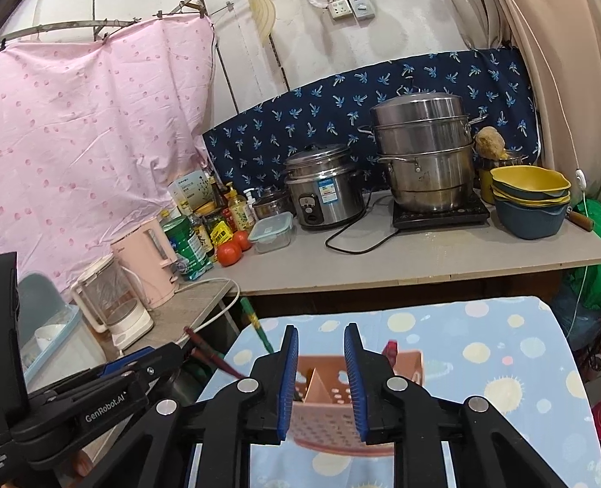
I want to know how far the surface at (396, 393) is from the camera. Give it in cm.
Its depth is about 6.7 cm.
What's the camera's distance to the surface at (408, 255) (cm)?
That's 61.5 cm.
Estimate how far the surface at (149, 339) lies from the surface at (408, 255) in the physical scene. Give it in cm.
I get 68.9 cm.
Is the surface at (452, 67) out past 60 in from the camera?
no
